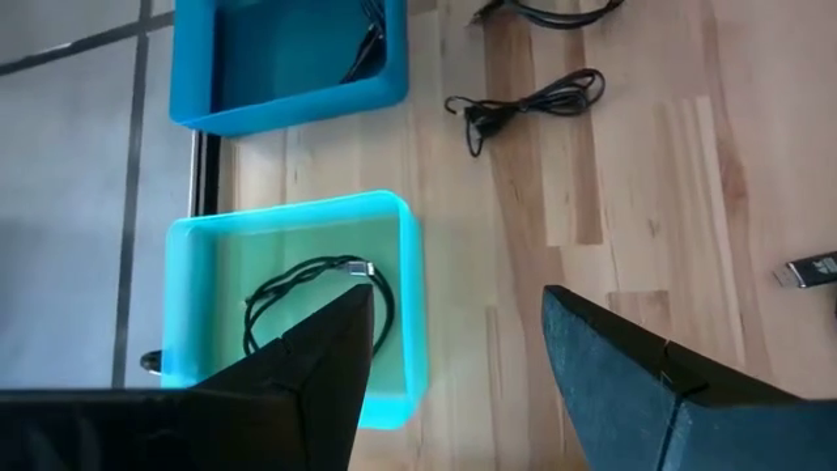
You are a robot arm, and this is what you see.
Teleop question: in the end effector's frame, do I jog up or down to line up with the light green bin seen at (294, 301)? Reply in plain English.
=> In gripper coordinates, pointing straight at the light green bin seen at (294, 301) requires the gripper to move down.
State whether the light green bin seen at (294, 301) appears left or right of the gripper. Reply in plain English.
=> Confirmed: left.
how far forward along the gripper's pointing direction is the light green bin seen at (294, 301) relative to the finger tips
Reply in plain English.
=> The light green bin seen at (294, 301) is 0.285m ahead.
